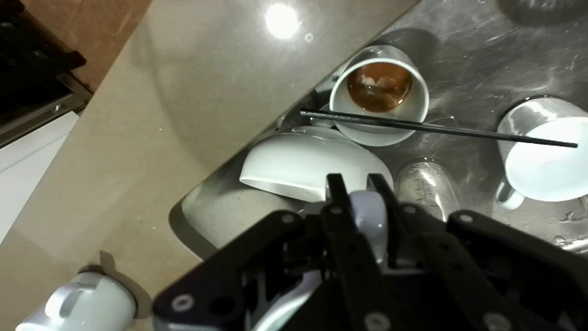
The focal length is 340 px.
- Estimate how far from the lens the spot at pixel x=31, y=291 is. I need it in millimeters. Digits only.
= 444
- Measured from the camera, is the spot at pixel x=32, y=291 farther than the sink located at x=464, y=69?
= yes
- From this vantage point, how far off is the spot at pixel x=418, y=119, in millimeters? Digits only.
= 314
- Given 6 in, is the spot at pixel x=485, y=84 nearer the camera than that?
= no
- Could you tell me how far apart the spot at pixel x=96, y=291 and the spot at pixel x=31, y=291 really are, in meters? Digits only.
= 0.181
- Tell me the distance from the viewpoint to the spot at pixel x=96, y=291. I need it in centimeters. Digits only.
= 34.3
